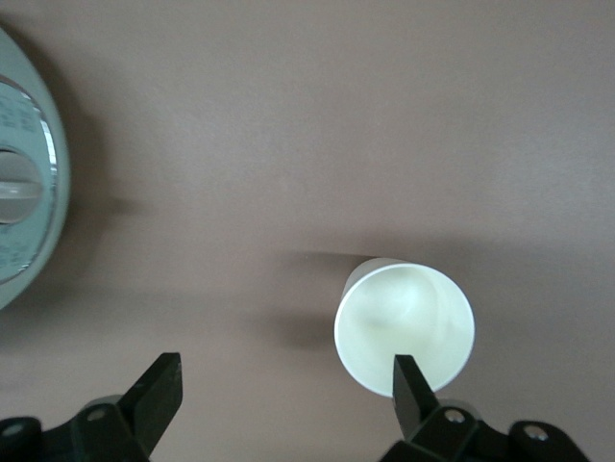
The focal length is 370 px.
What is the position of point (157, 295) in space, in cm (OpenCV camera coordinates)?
(-12.1, 4.7, 29.3)

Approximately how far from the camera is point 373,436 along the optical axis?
0.299m

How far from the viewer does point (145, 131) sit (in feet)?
0.920

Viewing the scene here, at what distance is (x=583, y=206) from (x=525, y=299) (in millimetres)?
81

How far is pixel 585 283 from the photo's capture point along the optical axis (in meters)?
0.280

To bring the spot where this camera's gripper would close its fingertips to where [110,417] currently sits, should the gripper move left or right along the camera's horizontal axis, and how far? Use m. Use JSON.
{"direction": "left", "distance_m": 0.047}

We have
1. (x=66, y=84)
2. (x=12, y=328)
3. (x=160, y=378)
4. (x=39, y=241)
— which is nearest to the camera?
(x=160, y=378)

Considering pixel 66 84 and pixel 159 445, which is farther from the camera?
pixel 159 445

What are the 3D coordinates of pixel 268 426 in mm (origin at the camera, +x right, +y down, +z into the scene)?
(-34, 156, 301)

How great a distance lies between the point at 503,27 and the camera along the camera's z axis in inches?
10.37

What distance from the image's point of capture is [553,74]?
26.5cm

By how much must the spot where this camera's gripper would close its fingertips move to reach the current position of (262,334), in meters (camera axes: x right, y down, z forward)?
(-0.027, 0.016, 0.129)

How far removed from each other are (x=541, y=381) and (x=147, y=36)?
400 millimetres

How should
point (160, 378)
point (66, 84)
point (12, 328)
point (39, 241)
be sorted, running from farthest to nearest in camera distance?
point (12, 328) > point (66, 84) > point (39, 241) > point (160, 378)

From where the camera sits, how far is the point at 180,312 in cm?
29.4

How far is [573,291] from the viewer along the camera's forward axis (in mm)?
281

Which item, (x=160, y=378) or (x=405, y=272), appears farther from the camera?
(x=405, y=272)

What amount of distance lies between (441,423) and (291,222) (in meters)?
0.198

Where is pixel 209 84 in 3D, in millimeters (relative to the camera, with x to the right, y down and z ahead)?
(-75, -112, 275)

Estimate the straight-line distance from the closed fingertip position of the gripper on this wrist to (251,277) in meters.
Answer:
0.133

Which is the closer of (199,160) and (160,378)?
(160,378)

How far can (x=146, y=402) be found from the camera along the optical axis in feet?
0.395

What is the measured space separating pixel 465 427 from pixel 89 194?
295mm

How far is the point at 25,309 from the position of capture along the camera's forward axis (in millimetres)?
298

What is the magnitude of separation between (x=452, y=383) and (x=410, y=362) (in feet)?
0.596

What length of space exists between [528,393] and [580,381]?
0.041 metres

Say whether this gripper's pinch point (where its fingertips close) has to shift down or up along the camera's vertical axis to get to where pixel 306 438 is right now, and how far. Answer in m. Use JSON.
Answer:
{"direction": "down", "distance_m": 0.103}
